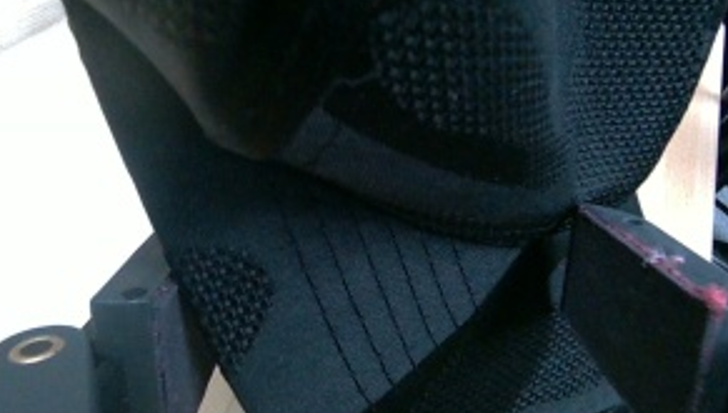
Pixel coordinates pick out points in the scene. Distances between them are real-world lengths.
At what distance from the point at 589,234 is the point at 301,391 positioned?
0.053 m

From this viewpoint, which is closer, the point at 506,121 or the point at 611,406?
the point at 506,121

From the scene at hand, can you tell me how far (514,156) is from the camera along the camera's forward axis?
0.090m

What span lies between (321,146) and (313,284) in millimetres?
25

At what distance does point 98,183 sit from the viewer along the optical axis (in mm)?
168

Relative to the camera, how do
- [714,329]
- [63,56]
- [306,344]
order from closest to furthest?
[714,329]
[306,344]
[63,56]

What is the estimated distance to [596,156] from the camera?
0.304ft

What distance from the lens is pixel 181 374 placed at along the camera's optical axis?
0.077 metres

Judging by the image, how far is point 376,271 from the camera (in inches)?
3.38

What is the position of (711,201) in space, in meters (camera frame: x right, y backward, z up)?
(0.179, -0.284, 0.003)

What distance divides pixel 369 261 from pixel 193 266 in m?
0.026

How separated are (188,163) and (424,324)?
45mm

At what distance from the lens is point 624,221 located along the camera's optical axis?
0.087 m

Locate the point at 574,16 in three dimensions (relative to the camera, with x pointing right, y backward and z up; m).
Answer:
(0.032, -0.084, 0.029)

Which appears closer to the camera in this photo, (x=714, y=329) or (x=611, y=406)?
(x=714, y=329)

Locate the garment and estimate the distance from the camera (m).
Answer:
(406, 284), 0.087 m

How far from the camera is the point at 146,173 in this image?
76 millimetres

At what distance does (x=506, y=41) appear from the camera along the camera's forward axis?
0.067 metres
